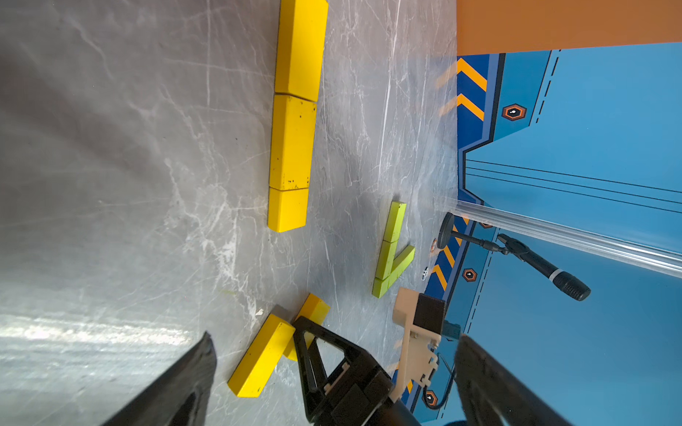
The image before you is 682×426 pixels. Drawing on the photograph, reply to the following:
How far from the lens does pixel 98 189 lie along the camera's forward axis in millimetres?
107

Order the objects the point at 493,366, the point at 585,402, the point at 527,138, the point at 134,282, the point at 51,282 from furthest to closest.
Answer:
the point at 585,402 → the point at 527,138 → the point at 134,282 → the point at 51,282 → the point at 493,366

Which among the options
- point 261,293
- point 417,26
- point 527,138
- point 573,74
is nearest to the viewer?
point 261,293

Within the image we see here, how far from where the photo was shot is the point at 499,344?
29.90 inches

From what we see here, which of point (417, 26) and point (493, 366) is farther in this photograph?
point (417, 26)

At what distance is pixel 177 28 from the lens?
11.5 centimetres

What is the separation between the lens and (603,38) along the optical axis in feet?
1.189

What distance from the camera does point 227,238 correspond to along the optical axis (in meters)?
0.166

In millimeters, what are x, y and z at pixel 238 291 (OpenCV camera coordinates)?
(-78, 56, 185)

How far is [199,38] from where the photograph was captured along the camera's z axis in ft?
0.405

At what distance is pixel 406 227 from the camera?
0.476 m

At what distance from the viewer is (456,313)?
0.829 meters

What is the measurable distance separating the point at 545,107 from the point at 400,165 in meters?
0.357

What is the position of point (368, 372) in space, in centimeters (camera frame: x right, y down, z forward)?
(2.2, 11.9, 19.8)

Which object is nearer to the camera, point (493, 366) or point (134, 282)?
point (493, 366)

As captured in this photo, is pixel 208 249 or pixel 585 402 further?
pixel 585 402

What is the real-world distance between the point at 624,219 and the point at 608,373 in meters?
0.380

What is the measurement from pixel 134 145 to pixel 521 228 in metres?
0.999

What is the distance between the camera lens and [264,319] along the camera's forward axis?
0.216m

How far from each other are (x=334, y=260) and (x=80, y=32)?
0.245 meters

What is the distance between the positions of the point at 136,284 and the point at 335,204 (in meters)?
0.172

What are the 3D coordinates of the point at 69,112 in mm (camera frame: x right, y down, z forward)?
(-107, -37, 95)

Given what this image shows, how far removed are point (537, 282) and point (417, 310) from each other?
0.768 metres
